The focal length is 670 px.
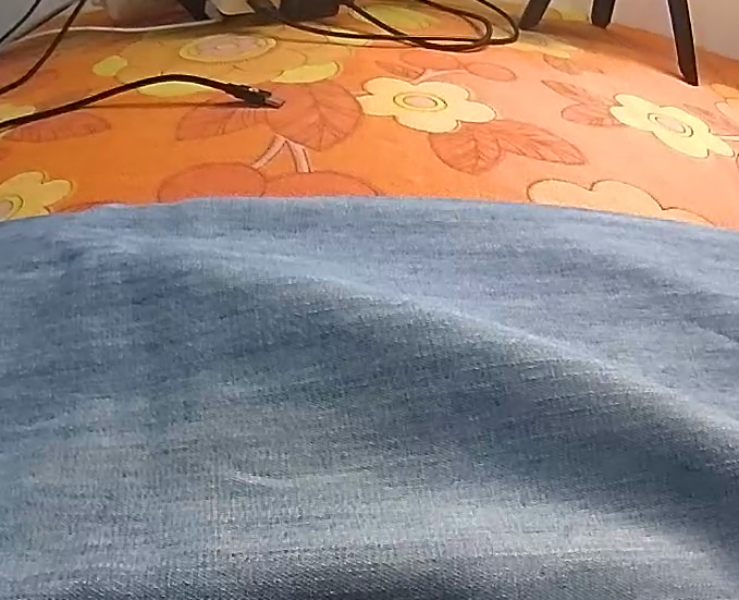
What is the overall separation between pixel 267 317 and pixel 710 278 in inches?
5.75

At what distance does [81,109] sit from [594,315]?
0.26m

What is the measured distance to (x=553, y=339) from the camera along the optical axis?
0.17m

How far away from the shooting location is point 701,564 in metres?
0.12

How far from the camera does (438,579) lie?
0.12 metres

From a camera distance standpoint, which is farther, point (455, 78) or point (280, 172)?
point (455, 78)

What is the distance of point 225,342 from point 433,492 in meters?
0.06

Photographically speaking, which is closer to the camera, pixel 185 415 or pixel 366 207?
pixel 185 415

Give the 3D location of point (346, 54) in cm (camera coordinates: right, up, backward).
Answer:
(-0.7, 13.8, -36.1)

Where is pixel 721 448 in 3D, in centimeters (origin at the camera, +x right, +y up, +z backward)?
(8.5, -2.9, -14.1)

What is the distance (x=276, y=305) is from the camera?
0.17 metres

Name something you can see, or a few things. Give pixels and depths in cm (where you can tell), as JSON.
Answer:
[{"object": "jeans", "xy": [291, 421], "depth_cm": 14.6}, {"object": "loose black cable", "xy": [61, 109]}]

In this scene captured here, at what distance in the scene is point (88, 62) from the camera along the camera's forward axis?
375mm

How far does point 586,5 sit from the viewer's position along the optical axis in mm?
496

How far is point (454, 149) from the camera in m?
0.27

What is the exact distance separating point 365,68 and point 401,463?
26.0 centimetres

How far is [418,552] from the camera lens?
0.405 feet

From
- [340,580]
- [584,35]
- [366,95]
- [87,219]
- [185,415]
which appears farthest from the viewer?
[584,35]
